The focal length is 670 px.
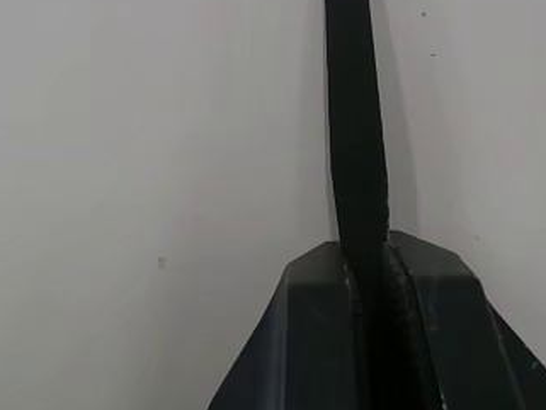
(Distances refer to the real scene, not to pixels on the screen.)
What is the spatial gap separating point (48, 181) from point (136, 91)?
21 millimetres

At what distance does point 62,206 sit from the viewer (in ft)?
0.35

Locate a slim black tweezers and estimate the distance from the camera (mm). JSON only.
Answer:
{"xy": [351, 75], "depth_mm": 112}

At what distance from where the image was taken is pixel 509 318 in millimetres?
93

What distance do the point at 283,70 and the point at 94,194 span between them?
38 mm

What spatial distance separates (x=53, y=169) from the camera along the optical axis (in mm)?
109

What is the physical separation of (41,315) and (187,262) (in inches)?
0.86

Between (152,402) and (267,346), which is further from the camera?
(152,402)

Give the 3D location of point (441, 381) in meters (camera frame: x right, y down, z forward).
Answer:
(0.016, 0.017, 0.063)

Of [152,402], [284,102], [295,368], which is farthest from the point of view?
[284,102]

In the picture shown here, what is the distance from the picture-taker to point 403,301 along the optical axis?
0.251ft

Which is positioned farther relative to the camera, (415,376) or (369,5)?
(369,5)

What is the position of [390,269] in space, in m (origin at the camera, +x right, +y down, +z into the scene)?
(0.016, 0.009, 0.089)

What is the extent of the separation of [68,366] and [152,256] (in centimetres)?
1.9

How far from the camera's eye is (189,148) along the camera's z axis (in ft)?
0.36

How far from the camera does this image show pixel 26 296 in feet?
0.33

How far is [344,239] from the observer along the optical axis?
98 millimetres

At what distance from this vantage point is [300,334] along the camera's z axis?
0.07m
